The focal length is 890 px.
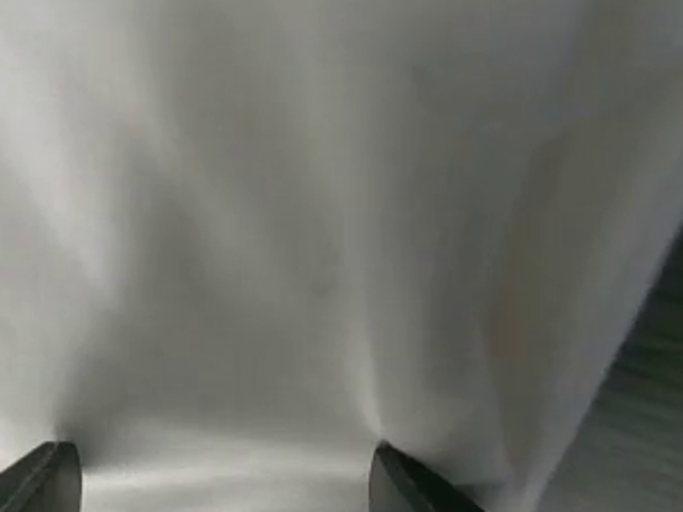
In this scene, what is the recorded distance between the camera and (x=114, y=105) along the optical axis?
13.0cm

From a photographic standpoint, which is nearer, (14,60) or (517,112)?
(517,112)

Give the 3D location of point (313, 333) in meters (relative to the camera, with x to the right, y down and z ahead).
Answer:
(-0.004, 0.012, 0.135)

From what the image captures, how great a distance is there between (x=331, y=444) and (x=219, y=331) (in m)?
0.03

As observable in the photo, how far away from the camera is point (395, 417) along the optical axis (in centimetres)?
13.6

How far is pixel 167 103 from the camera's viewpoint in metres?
0.13

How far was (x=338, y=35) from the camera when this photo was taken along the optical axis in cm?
11.2

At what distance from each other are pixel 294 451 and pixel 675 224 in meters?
0.07

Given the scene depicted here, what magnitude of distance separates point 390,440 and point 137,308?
4.6 centimetres

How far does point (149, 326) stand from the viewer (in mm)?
146

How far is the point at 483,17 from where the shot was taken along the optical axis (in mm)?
105

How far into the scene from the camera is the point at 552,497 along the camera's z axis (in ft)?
0.47

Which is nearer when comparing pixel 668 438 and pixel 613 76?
pixel 613 76

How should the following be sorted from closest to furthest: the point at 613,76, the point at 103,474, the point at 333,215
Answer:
the point at 613,76
the point at 333,215
the point at 103,474

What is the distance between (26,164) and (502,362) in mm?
81

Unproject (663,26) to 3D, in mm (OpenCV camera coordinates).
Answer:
(33, -24, 100)

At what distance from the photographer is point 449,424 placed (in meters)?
0.13
